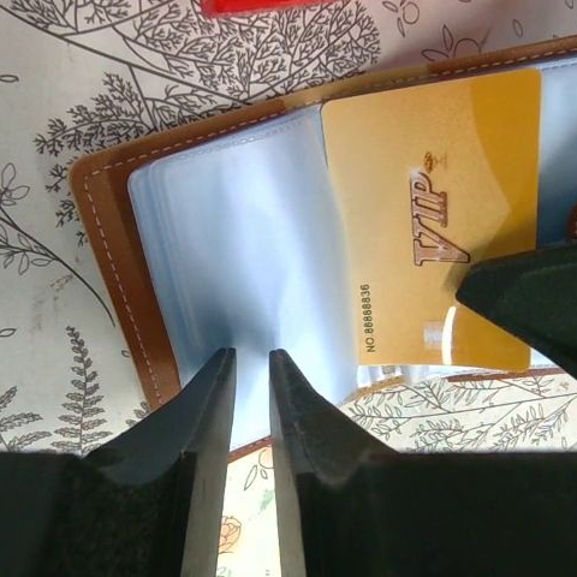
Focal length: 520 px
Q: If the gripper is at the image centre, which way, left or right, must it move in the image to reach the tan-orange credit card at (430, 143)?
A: Right
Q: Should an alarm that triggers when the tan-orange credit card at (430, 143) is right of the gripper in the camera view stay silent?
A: No
